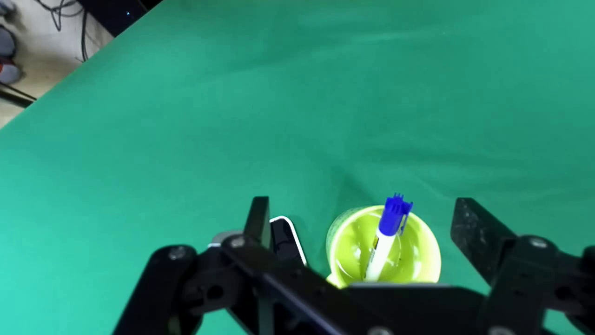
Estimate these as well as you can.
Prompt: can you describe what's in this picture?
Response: a black gripper is over a green surface, with a blue and white marker standing in a yellow-green cup and a dark object with a light edge next to it.

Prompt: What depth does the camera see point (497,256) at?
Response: Close to 125mm.

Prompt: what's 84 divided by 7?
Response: it's 12

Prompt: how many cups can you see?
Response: just one

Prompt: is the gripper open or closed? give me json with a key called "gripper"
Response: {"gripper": "open"}

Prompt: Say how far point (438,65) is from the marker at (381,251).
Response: About 224mm.

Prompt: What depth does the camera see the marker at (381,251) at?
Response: It's roughly 280mm from the lens.

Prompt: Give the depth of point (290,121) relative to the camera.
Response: Its depth is about 375mm.

